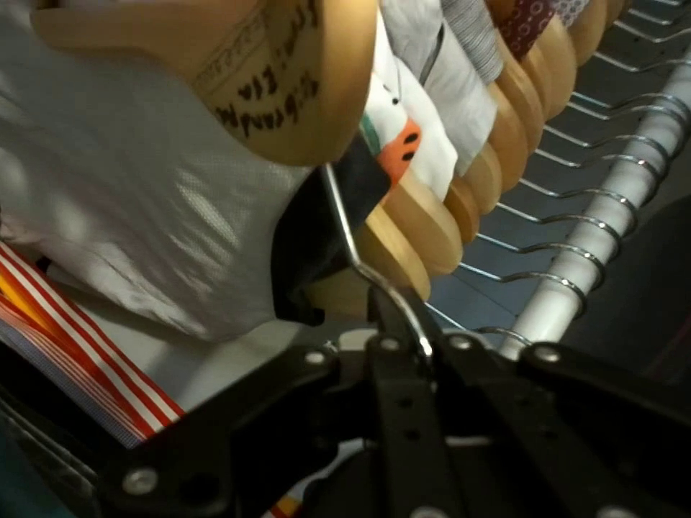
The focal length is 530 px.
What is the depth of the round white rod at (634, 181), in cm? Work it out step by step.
Actual size ≈ 2.5 cm
Endpoints: (612, 167), (653, 193)
Apparent size = √((653 - 612)² + (193 - 167)²) = 49 px
Distance = focal length · actual size / apparent size = 530 · 2.5 / 49 = 27.0 cm
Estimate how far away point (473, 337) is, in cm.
13.0
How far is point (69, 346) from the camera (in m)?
0.41
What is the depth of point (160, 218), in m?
0.32
